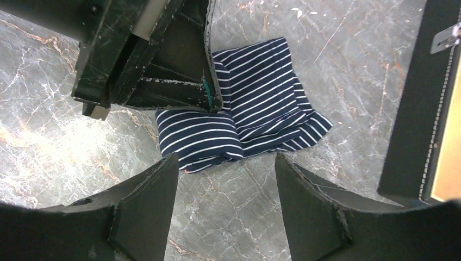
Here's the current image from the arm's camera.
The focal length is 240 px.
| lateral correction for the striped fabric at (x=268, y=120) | 3.6 centimetres to the right |
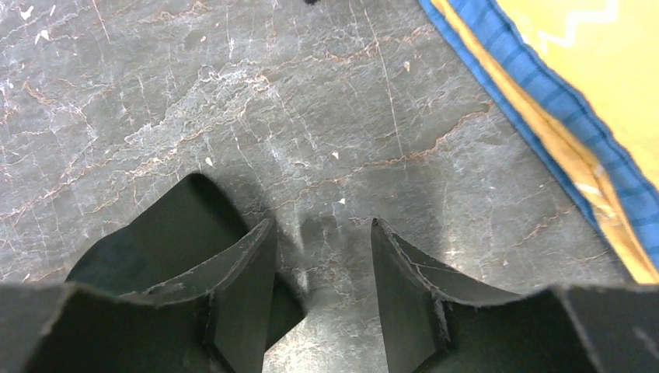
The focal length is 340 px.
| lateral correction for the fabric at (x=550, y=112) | 9.3 centimetres to the right |
